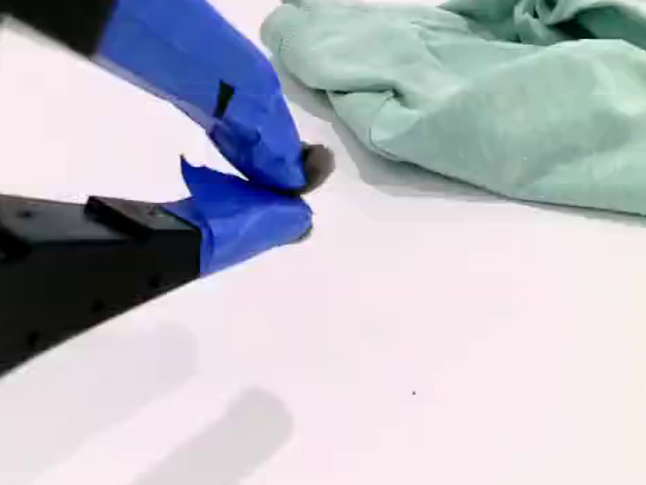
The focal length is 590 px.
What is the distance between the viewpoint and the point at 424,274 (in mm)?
186

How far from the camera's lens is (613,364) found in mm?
150

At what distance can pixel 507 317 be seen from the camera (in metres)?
0.167

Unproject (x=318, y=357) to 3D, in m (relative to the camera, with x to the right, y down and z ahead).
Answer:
(-0.001, 0.034, 0.165)

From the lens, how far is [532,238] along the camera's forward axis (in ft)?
0.636

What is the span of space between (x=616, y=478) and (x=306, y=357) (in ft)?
0.259

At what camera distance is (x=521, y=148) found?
0.204 m

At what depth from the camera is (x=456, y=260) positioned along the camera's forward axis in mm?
190

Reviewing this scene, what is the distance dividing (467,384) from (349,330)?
37 mm

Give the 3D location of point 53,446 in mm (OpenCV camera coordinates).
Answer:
(-64, 53, 154)

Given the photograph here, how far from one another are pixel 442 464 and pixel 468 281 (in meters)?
0.064

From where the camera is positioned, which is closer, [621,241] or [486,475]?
[486,475]

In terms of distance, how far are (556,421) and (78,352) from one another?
0.425 feet

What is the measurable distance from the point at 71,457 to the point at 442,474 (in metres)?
0.086

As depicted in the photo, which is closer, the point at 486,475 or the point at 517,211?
the point at 486,475

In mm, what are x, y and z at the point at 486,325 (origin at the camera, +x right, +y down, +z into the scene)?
(46, 26, 166)

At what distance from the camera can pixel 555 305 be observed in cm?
16.9

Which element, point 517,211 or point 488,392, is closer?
point 488,392

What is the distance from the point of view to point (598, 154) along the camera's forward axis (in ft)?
0.654

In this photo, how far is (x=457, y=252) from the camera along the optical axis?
0.632ft

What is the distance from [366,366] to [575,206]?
10.3 cm
